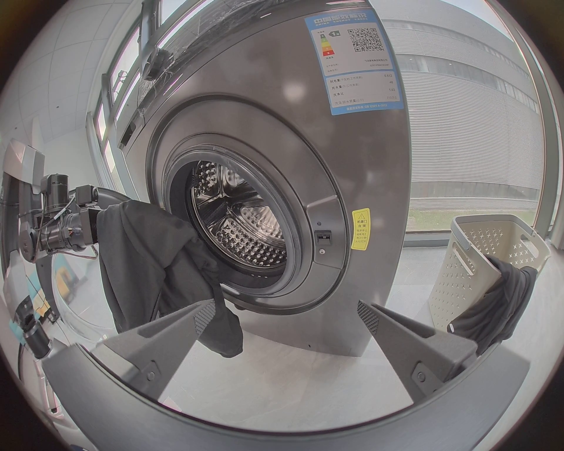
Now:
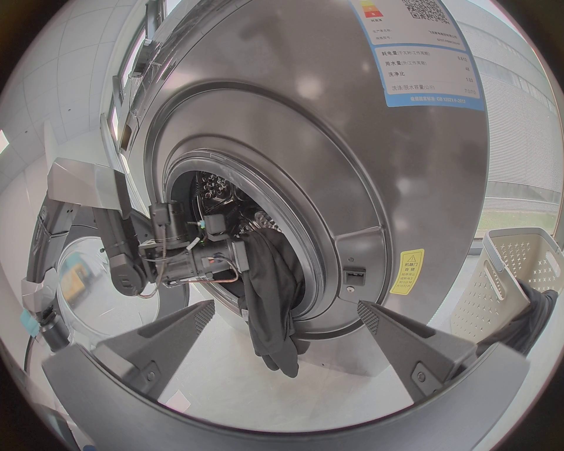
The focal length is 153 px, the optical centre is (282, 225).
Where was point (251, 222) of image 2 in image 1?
[237, 217]
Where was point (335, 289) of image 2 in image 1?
[311, 253]
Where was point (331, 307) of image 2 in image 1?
[310, 274]
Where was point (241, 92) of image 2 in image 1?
[239, 103]
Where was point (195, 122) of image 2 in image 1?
[200, 122]
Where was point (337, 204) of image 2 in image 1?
[305, 181]
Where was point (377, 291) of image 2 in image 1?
[343, 250]
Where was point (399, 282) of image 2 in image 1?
[356, 238]
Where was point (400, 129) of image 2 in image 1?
[341, 128]
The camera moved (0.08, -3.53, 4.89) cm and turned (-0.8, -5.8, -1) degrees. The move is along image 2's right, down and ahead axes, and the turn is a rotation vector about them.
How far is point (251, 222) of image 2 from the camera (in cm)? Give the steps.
In image 1: (237, 217)
Lens distortion: small
With the camera's turn undone = (237, 217) rotated by (0.8, 5.8, 1) degrees = (254, 214)
Disparity in y = 214 - 222 = -8 px, too small to triangulate
Depth by eye ≈ 61.4 cm
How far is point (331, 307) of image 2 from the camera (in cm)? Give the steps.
In image 1: (310, 274)
Lens distortion: too large to triangulate
Depth by eye ≈ 18.6 cm
